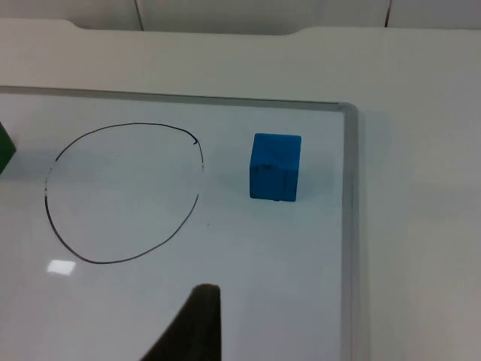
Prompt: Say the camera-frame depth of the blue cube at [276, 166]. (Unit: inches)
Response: About 17.4 inches

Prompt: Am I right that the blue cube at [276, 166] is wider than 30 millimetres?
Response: Yes

